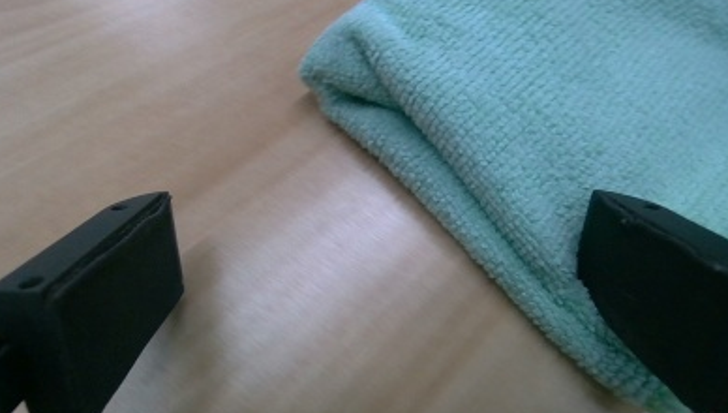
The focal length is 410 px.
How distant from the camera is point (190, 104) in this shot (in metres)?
0.119

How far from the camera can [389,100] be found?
100mm

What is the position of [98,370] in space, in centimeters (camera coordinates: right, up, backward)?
(-4.1, -2.5, -6.1)

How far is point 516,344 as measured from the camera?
95mm

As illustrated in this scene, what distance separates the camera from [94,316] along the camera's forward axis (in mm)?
60

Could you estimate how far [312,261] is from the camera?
101 millimetres

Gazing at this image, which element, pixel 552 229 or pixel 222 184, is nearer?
pixel 552 229

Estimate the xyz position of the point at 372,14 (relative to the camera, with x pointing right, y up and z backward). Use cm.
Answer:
(0.2, 4.6, -9.7)

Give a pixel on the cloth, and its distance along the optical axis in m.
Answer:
[554,107], 0.098 m

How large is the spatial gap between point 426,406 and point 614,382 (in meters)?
0.039

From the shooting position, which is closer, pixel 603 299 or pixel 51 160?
pixel 603 299

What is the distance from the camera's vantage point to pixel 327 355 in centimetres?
9.2

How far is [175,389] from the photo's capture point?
0.087 metres

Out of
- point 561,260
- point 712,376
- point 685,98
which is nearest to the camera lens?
point 712,376

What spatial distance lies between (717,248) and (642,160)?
0.040 m

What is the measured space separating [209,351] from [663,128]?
0.122 m

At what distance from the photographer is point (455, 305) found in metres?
0.098

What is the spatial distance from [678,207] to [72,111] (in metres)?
0.163
